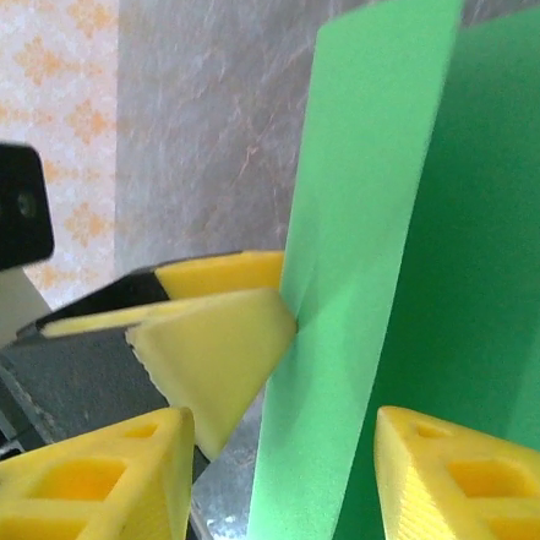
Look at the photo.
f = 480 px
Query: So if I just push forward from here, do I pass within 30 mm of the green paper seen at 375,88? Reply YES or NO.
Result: NO.
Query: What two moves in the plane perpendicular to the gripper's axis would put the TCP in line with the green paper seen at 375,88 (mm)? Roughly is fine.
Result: 20 mm to the right; 58 mm up.
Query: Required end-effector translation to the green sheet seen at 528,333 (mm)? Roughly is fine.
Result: 53 mm to the right; 10 mm up; 17 mm forward.
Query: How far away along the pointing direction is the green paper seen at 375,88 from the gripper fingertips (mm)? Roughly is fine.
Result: 45 mm.
